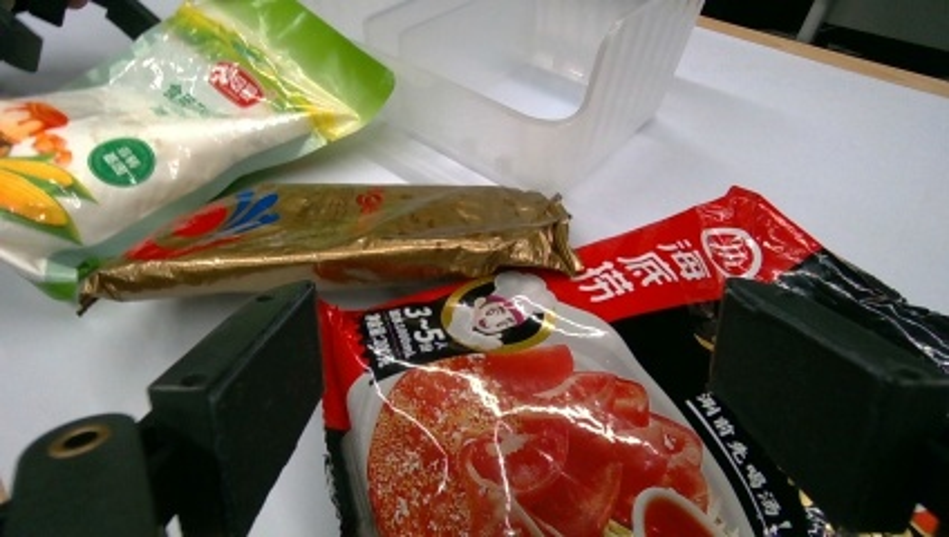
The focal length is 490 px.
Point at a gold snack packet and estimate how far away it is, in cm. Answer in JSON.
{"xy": [343, 236], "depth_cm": 18.3}
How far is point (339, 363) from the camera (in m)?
0.15
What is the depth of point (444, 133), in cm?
27.3
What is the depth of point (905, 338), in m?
0.16
